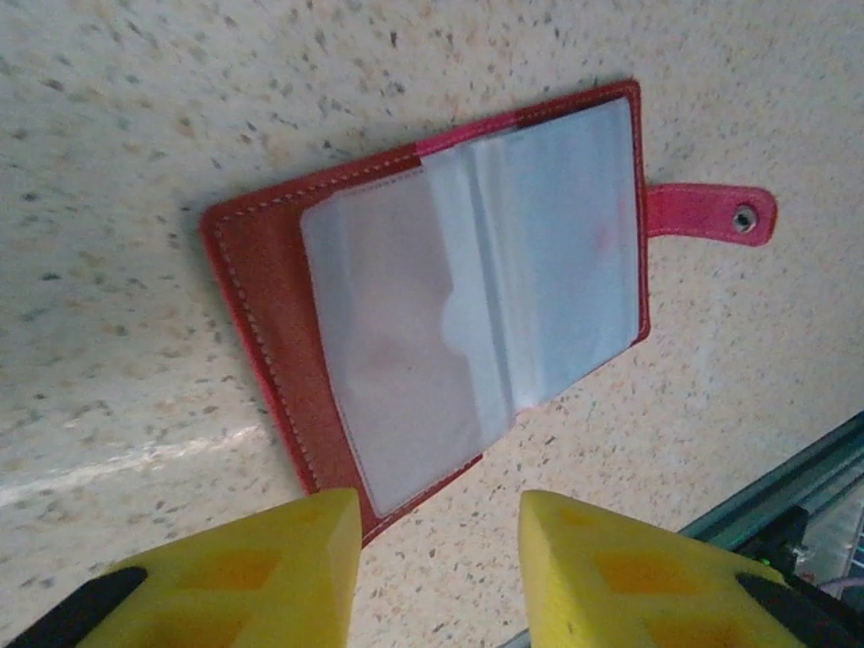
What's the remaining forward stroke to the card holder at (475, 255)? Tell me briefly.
0.080m.
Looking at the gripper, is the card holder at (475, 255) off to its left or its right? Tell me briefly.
Right.
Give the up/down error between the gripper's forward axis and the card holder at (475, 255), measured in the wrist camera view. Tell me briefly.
Shift 0.020m up to line up.
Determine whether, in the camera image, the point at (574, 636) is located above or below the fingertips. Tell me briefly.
In the camera image, the point at (574, 636) is below the fingertips.
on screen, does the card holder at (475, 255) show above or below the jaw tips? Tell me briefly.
The card holder at (475, 255) appears above the jaw tips in the picture.
